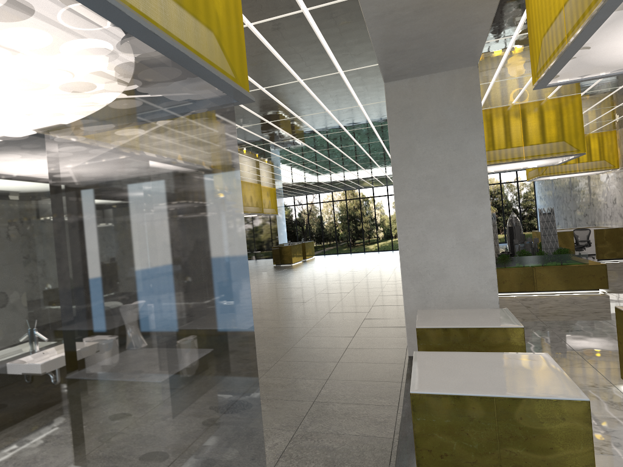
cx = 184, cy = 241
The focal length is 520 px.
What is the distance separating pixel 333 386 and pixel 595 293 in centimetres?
1189

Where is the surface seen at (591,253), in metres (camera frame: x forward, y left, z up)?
(26.67, -20.87, -0.64)

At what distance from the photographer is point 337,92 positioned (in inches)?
499

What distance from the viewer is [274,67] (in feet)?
33.7

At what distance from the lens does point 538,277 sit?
52.9 feet

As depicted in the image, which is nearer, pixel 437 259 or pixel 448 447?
pixel 448 447

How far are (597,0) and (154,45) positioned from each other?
3521mm

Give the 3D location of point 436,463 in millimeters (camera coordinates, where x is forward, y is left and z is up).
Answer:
(4491, -2165, -1923)

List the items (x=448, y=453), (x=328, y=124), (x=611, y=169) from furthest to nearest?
(x=611, y=169) > (x=328, y=124) > (x=448, y=453)

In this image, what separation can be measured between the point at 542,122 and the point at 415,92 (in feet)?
28.1

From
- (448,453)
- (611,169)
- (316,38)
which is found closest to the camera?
(448,453)

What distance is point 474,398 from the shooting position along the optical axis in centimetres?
435

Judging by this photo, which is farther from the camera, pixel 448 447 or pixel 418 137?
pixel 418 137

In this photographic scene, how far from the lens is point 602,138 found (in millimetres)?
23718

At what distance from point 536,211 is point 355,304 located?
33.8 m

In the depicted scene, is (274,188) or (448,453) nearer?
(448,453)

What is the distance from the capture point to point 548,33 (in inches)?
216

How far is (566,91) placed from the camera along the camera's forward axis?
14719 mm

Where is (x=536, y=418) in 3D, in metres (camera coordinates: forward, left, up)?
(4.17, -2.81, -1.42)

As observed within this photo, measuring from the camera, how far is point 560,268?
15.9 meters

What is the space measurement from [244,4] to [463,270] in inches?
248

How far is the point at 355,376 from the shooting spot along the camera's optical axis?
913 cm

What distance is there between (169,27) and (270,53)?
6757 mm
